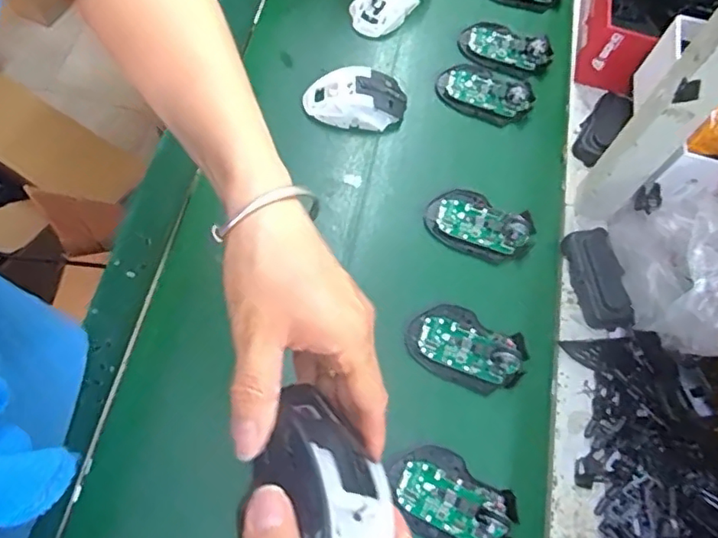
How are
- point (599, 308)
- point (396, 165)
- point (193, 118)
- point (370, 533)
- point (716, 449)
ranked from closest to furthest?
point (370, 533), point (193, 118), point (716, 449), point (599, 308), point (396, 165)

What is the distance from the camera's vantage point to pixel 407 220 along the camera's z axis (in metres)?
0.626

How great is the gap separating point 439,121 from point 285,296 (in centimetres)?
49.8

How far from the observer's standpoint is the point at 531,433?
21.66 inches

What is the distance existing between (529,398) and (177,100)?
0.428m

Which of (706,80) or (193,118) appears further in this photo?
(706,80)

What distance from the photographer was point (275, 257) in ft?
0.849

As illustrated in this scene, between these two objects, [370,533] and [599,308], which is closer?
[370,533]

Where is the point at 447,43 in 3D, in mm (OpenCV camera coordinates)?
(113, -289, 742)

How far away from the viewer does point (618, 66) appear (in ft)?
2.259

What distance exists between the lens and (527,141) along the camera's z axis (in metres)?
0.698

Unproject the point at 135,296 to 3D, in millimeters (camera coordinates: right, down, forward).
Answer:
(-220, 27, 570)

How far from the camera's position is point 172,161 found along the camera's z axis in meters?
0.629

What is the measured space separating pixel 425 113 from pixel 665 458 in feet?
1.454

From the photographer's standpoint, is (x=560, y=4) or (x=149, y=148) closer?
(x=560, y=4)

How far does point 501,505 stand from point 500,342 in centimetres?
14.8

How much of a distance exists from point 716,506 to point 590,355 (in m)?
0.163

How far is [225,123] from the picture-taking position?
11.08 inches

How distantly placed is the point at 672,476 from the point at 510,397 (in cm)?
15.4

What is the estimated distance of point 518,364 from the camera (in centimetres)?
55.6

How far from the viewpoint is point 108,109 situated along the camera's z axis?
1.575m

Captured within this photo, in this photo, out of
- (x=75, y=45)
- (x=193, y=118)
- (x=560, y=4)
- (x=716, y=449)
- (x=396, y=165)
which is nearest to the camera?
(x=193, y=118)

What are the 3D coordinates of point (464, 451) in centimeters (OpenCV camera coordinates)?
(9.7, 16.8, 53.4)
